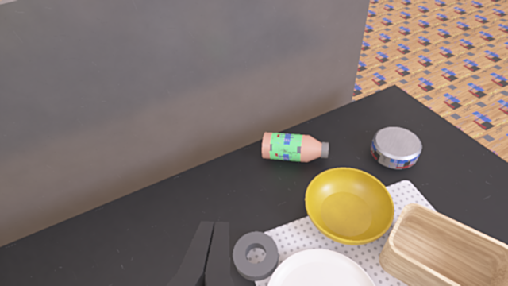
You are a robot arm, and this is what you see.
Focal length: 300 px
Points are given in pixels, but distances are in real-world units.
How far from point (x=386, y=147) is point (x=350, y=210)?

around 14 centimeters

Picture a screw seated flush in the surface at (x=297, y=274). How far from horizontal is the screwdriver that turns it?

around 90°

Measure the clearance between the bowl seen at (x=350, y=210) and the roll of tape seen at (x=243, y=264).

around 7 centimeters

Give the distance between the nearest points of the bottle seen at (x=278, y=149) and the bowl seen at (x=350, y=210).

around 4 centimeters

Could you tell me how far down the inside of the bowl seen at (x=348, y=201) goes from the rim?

around 4 centimeters

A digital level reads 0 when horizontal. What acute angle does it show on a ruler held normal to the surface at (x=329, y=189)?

around 55°

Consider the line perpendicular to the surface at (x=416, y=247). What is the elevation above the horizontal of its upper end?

around 90°

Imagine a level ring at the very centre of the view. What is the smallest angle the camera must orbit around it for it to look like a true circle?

around 43°

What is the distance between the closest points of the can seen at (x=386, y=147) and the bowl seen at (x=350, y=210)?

around 6 centimeters

